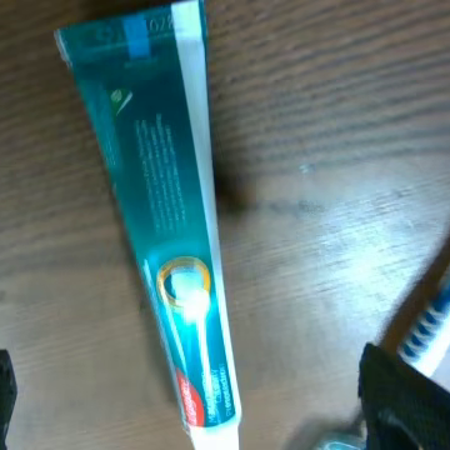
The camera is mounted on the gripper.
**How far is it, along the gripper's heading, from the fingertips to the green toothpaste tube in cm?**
2.9 cm

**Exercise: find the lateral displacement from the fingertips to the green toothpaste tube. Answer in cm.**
0.9 cm to the left

